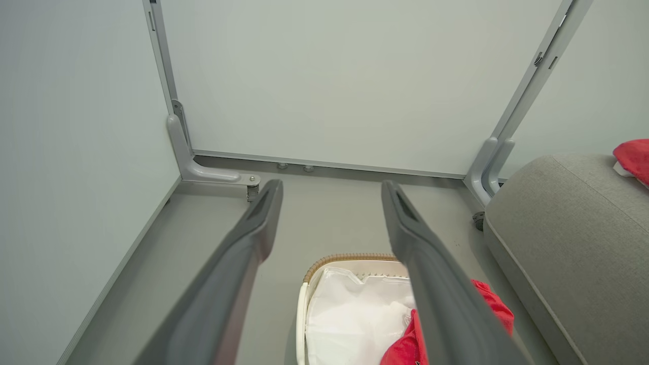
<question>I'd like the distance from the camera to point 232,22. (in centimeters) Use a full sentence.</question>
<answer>Point 232,22 lies at roughly 56.8 centimeters from the camera.</answer>
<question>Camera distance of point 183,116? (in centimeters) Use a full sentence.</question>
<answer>In camera coordinates, point 183,116 has a depth of 69.4 centimeters.</answer>
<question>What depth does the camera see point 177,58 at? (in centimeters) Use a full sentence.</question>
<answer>In this image, the depth of point 177,58 is roughly 60.8 centimeters.</answer>
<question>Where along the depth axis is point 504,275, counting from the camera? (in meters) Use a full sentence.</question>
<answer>The camera sees point 504,275 at a depth of 0.639 meters.</answer>
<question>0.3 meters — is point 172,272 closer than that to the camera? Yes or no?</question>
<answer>No.</answer>
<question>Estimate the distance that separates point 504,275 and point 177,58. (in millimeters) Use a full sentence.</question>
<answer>From point 504,275 to point 177,58 it is 1011 millimeters.</answer>
